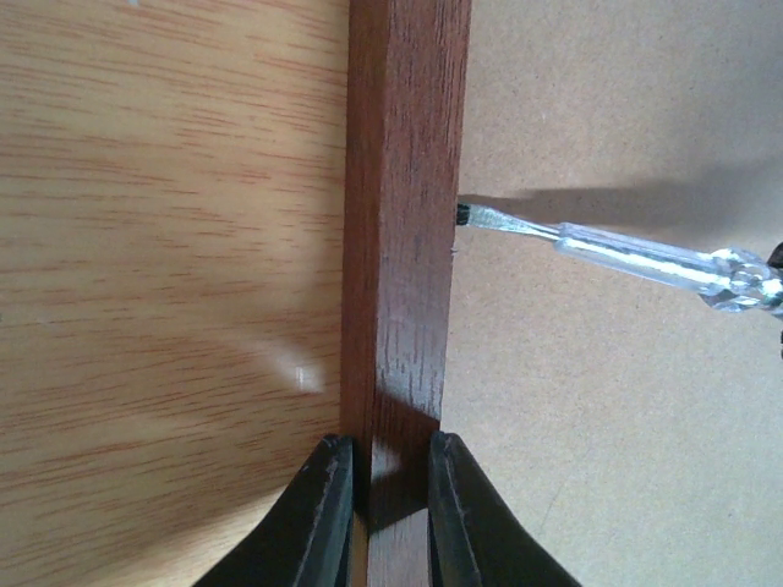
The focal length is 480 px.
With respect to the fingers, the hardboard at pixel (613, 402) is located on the right.
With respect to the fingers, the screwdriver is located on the right.
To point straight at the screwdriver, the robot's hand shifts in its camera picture up.
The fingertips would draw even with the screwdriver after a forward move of 1.8 centimeters.
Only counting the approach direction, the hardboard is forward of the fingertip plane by 3.7 centimeters.
